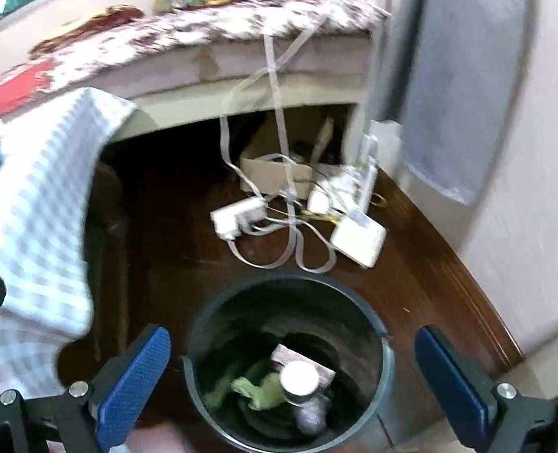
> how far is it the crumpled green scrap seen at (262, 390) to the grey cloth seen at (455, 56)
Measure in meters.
My estimate is 0.605 m.
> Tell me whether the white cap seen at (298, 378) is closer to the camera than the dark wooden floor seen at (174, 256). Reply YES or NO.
YES
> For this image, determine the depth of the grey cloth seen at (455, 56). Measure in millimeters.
298 mm or so.
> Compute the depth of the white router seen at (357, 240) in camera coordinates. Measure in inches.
Roughly 27.5 in from the viewpoint.
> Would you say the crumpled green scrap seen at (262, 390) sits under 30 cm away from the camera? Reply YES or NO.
NO
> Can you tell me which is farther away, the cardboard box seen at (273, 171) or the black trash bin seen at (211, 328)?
Probably the cardboard box.
